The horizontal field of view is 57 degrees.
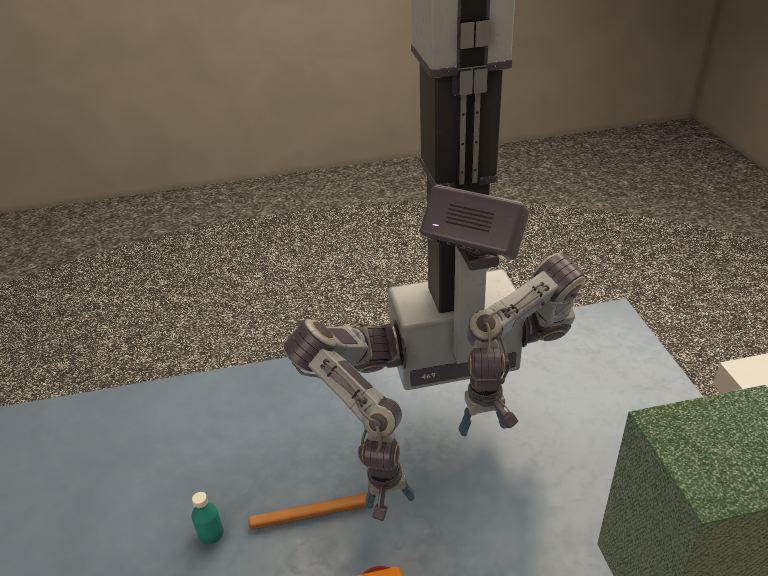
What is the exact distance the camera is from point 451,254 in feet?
5.010

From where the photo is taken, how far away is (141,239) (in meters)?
4.100

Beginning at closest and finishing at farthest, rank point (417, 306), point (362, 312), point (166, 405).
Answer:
point (417, 306) → point (166, 405) → point (362, 312)

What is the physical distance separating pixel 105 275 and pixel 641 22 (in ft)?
11.905

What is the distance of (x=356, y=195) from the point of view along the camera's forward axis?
14.397 ft

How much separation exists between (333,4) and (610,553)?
355.8 centimetres

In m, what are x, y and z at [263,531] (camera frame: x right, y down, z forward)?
(-0.285, 0.575, 1.671)

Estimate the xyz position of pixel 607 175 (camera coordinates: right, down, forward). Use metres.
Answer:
(1.403, -0.706, 4.440)

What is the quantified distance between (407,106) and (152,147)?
5.312 feet

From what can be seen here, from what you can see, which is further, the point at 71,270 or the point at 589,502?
the point at 71,270

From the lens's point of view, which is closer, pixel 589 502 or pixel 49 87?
pixel 589 502

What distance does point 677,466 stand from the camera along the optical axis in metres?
1.073

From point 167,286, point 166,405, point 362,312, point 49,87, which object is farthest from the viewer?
point 49,87

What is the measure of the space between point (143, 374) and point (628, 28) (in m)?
3.623

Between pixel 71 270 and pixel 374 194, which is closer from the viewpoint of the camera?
pixel 71 270

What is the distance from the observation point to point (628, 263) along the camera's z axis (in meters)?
3.692

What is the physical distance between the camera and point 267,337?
3358mm

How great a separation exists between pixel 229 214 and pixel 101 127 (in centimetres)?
91.5

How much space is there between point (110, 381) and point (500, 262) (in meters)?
2.011

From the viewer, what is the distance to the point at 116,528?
66.79 inches

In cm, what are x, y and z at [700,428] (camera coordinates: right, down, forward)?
(50.5, 22.4, 112.9)

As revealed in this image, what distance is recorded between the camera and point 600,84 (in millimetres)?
4742

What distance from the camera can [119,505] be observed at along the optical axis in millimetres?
1749
